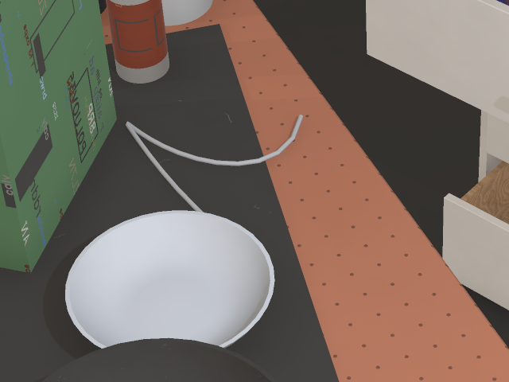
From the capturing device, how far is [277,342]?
1.113m

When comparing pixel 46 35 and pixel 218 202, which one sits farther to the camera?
pixel 218 202

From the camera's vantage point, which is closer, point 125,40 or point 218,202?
point 218,202

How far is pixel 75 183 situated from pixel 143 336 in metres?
0.162

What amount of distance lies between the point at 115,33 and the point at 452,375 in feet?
1.310

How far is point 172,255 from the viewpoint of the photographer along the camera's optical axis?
1169mm

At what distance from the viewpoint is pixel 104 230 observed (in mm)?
1203

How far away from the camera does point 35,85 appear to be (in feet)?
3.705

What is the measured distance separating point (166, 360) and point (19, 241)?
0.162m

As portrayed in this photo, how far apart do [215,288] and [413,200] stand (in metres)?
1.400

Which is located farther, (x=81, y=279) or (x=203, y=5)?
(x=203, y=5)

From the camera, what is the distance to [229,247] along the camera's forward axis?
1159 mm

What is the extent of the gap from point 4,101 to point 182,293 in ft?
0.596

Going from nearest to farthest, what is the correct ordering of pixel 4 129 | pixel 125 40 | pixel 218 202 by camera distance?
pixel 4 129, pixel 218 202, pixel 125 40

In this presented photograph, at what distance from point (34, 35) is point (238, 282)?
0.712 feet

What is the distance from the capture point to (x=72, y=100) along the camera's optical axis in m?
1.198

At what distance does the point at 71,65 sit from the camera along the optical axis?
1.186 metres

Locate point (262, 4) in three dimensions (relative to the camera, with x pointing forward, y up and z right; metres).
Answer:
(2.907, 0.325, 0.013)

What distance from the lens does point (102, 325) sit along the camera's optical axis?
112.0 cm

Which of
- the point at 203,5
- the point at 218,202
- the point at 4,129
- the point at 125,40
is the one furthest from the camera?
the point at 203,5

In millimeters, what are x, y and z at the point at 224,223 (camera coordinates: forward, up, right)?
(1161, -22, -21)

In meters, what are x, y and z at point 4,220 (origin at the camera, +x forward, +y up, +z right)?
(1.145, -0.020, -0.171)

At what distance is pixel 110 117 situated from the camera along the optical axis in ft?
4.190
